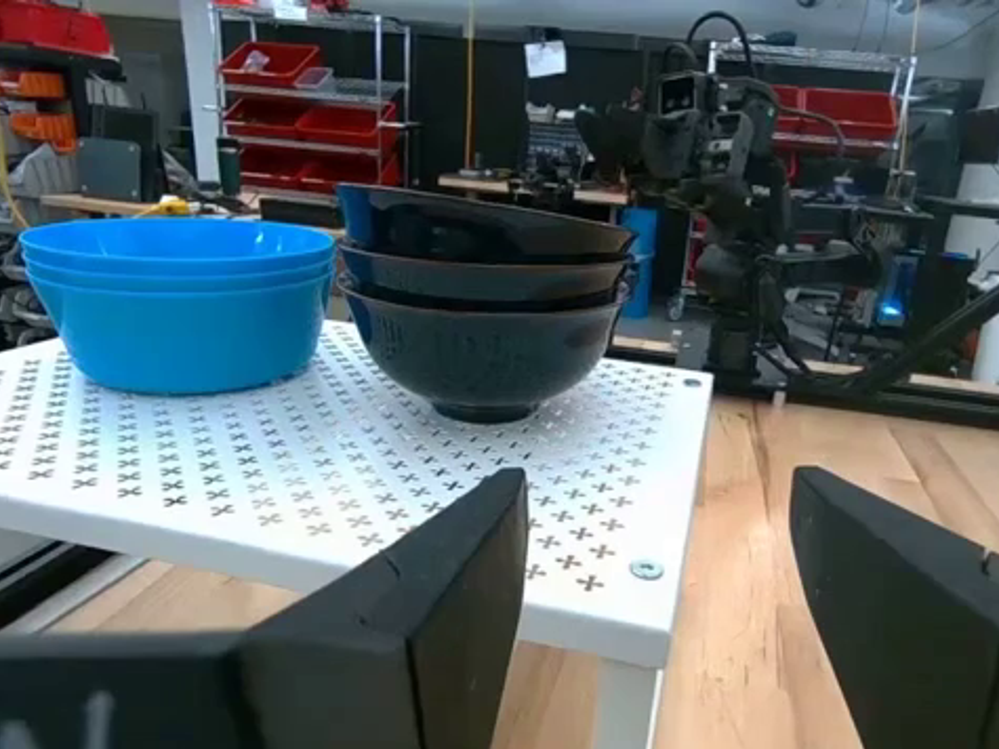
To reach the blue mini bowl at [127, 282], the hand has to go left.
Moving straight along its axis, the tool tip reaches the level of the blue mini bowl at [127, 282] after 15.3 centimeters.
